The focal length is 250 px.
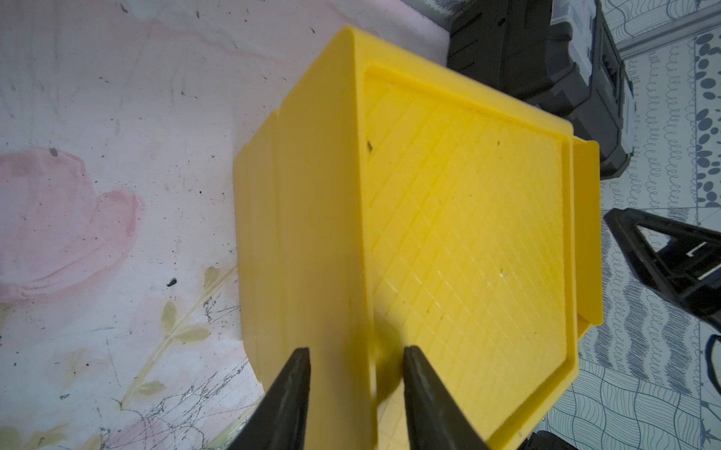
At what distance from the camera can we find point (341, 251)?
0.089 metres

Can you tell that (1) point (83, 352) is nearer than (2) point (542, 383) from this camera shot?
No

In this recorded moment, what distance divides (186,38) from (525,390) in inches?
14.95

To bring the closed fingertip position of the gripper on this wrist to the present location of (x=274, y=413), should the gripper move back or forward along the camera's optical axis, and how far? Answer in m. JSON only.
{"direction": "back", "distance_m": 0.030}

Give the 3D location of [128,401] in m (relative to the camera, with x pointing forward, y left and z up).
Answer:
(0.212, 0.193, -0.144)

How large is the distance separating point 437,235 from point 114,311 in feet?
0.863

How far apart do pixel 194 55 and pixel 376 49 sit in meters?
0.242

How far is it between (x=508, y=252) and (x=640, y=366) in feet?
2.360

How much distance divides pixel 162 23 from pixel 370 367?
1.027 ft

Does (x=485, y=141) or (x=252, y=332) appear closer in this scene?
(x=485, y=141)

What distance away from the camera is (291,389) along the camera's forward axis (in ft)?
0.241

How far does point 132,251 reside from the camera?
214 millimetres

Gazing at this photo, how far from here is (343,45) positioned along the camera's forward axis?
0.274 feet

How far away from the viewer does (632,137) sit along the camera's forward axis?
19.82 inches

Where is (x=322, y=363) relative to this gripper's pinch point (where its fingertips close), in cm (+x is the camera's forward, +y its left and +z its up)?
(0.8, 1.5, -0.5)

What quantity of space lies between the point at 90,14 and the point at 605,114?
2.063 ft

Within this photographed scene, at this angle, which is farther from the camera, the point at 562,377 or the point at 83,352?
the point at 83,352

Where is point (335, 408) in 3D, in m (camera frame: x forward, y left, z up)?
(0.097, 0.008, -0.068)

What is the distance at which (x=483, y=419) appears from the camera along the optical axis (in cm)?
13.2

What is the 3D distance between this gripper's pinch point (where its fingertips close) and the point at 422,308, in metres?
0.033

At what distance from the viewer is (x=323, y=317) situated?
0.102 metres

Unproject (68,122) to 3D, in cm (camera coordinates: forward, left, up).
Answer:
(19.4, 22.3, 7.1)

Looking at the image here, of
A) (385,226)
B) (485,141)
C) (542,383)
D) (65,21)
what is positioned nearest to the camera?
(385,226)

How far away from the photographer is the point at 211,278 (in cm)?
24.6

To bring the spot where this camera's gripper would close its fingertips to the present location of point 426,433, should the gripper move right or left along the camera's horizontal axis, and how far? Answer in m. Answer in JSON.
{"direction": "right", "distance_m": 0.019}

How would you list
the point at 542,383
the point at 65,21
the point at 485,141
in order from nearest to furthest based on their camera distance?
the point at 485,141 < the point at 542,383 < the point at 65,21

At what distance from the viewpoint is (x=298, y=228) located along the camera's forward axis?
11.9cm
